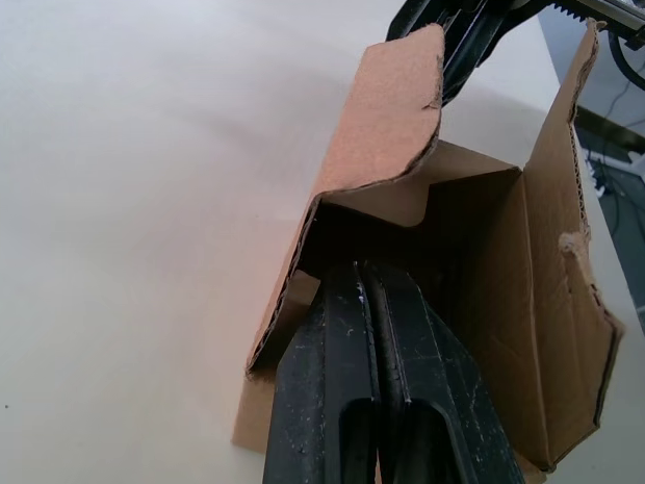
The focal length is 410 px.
Please tell me the depth of the point at (x=417, y=87) as seen from the camera. Report lengths in cm.
=> Somewhere near 7.9 centimetres.
Give the depth of the point at (x=376, y=175) relative to the camera. Report lengths in cm.
=> 6.5 centimetres, roughly.
depth from camera for the point at (x=537, y=357)
Report lengths in cm.
=> Close to 8.9 centimetres.
Need depth of the point at (x=412, y=302) from the camera. Report lengths in cm.
=> Maybe 7.1 centimetres.
Find the distance between the point at (x=420, y=153) and the camera. Report lengths in cm.
=> I'd estimate 6.3 centimetres.
the depth at the point at (x=344, y=271) in cm?
=> The point at (x=344, y=271) sits about 8.0 centimetres away.
Need depth of the point at (x=547, y=421) from the camera. Report lengths in cm.
=> About 8.2 centimetres.
